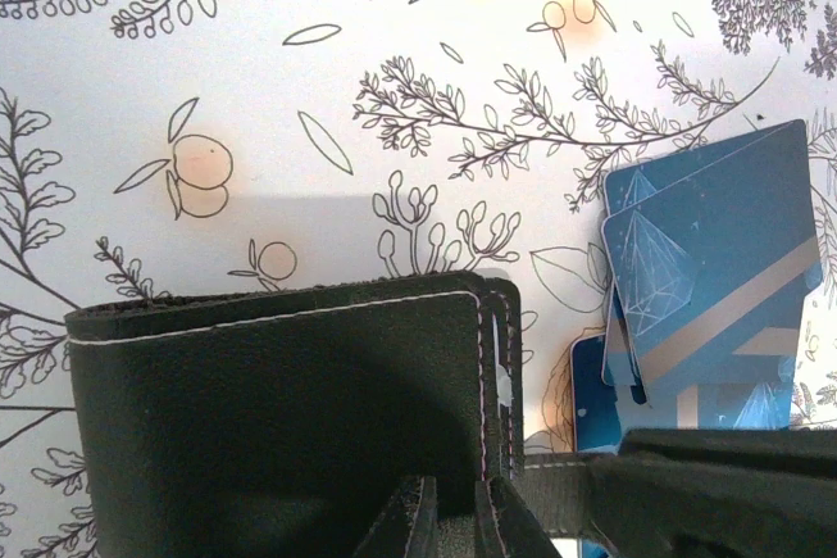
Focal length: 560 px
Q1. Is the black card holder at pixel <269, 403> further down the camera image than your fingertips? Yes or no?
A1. no

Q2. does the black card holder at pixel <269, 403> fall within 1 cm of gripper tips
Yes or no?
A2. no

